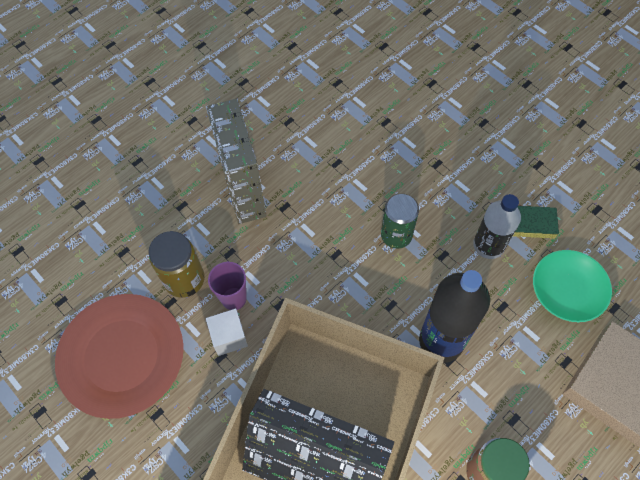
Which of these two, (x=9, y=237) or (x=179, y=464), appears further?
(x=9, y=237)

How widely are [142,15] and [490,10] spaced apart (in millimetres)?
858

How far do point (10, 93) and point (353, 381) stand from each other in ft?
3.401

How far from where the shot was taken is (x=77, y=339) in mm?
1319

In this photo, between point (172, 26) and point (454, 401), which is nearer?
point (454, 401)

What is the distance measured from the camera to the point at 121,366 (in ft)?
4.270

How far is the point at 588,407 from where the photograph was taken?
1.240 metres

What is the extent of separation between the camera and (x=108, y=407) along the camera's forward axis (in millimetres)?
1260

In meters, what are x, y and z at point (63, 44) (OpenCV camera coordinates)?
(-0.620, -0.472, 1.651)

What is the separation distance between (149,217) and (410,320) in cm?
58.5

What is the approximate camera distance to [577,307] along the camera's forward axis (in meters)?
1.341

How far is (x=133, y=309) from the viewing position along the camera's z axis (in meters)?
1.344

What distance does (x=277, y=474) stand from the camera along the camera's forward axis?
1162mm

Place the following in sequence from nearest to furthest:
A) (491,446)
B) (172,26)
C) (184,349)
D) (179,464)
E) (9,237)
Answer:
(491,446) < (179,464) < (184,349) < (9,237) < (172,26)

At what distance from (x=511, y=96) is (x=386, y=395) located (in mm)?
755

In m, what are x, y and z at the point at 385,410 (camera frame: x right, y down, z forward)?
(0.121, 0.315, 1.260)

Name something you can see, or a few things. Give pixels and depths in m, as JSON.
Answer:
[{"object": "bottle", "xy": [497, 227], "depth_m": 1.277}, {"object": "sponge", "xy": [537, 222], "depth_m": 1.398}]

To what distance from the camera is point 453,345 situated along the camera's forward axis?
120.0 centimetres
